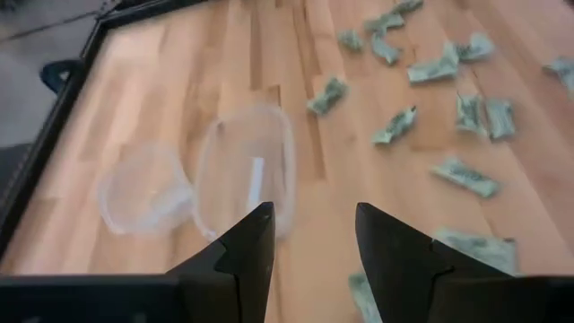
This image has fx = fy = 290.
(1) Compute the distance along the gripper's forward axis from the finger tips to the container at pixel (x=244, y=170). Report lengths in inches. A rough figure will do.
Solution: 8 inches
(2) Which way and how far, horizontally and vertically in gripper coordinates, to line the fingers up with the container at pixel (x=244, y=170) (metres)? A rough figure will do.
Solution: left by 0.06 metres, down by 0.07 metres
